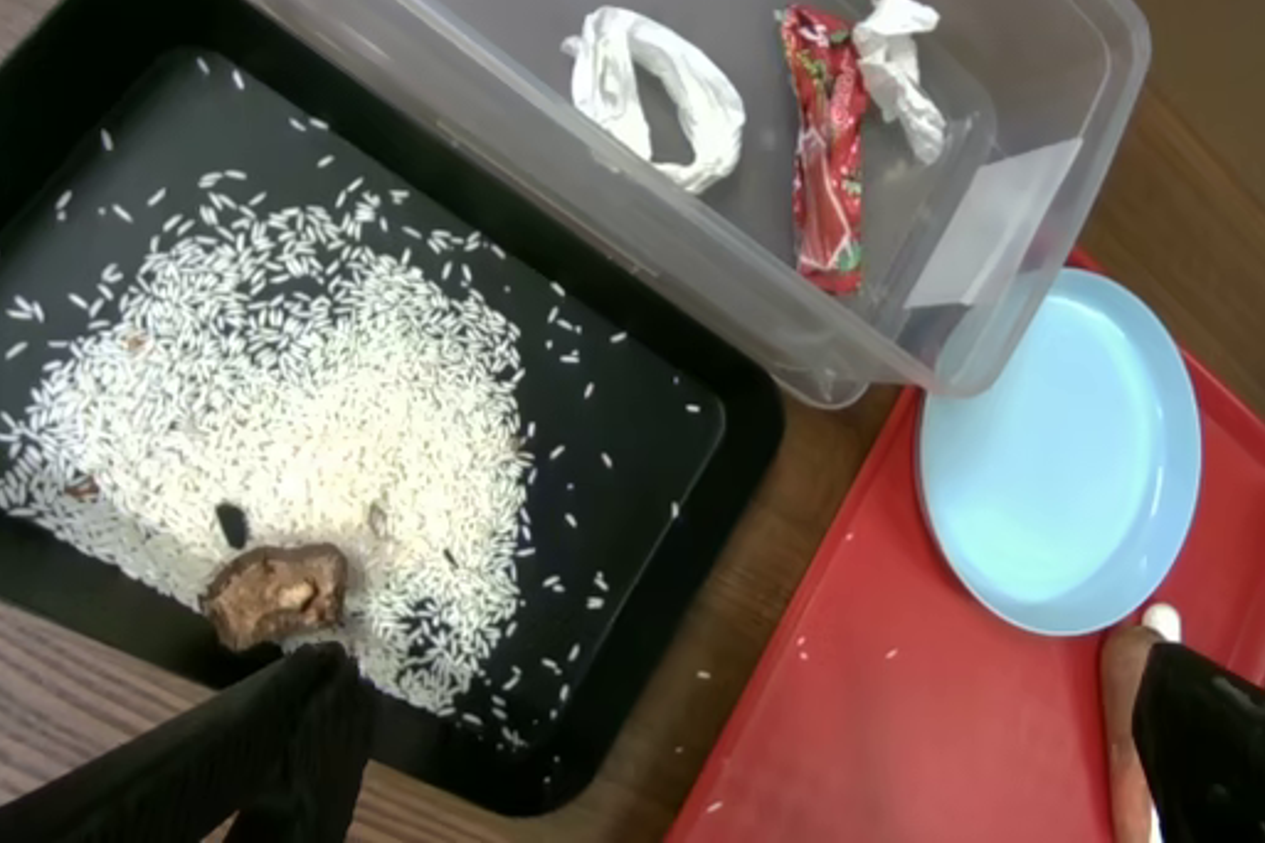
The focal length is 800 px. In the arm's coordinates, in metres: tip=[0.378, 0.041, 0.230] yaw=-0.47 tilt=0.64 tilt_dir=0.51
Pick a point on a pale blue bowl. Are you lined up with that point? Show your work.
Pale blue bowl: pixel (1061, 457)
Spot straight below the gripper: (515, 520)
Gap right in the image ~ 0.277 m
Gap up in the image ~ 0.027 m
Image right, in the arm's axes = (cos(yaw), sin(yaw)) = (cos(-0.47), sin(-0.47)) = (0.892, -0.453)
Image up, in the arm's axes = (-sin(yaw), cos(yaw)) = (0.453, 0.892)
Move = gap right * image right + gap up * image up = 0.277 * (0.892, -0.453) + 0.027 * (0.453, 0.892) = (0.259, -0.101) m
Goal = tip + move = (0.378, 0.041) + (0.259, -0.101) = (0.637, -0.060) m
Length of the move = sqrt(0.259**2 + (-0.101)**2) = 0.278 m
Lined up (within 0.02 m)? 0.278 >= 0.02, so no
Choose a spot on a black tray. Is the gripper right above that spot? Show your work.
Black tray: pixel (102, 70)
Spot straight below the gripper: (515, 520)
Gap right in the image ~ -0.136 m
Gap up in the image ~ 0.149 m
Image right, in the arm's axes = (cos(yaw), sin(yaw)) = (cos(-0.47), sin(-0.47)) = (0.892, -0.453)
Image up, in the arm's axes = (-sin(yaw), cos(yaw)) = (0.453, 0.892)
Move = gap right * image right + gap up * image up = -0.136 * (0.892, -0.453) + 0.149 * (0.453, 0.892) = (-0.054, 0.195) m
Goal = tip + move = (0.378, 0.041) + (-0.054, 0.195) = (0.324, 0.236) m
Length of the move = sqrt((-0.054)**2 + 0.195**2) = 0.202 m
Lined up (within 0.02 m)? 0.202 >= 0.02, so no
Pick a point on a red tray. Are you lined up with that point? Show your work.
Red tray: pixel (913, 733)
Spot straight below the gripper: (515, 520)
Gap right in the image ~ 0.187 m
Gap up in the image ~ -0.106 m
Image right, in the arm's axes = (cos(yaw), sin(yaw)) = (cos(-0.47), sin(-0.47)) = (0.892, -0.453)
Image up, in the arm's axes = (-sin(yaw), cos(yaw)) = (0.453, 0.892)
Move = gap right * image right + gap up * image up = 0.187 * (0.892, -0.453) + (-0.106) * (0.453, 0.892) = (0.119, -0.179) m
Goal = tip + move = (0.378, 0.041) + (0.119, -0.179) = (0.497, -0.138) m
Length of the move = sqrt(0.119**2 + (-0.179)**2) = 0.215 m
Lined up (within 0.02 m)? 0.215 >= 0.02, so no
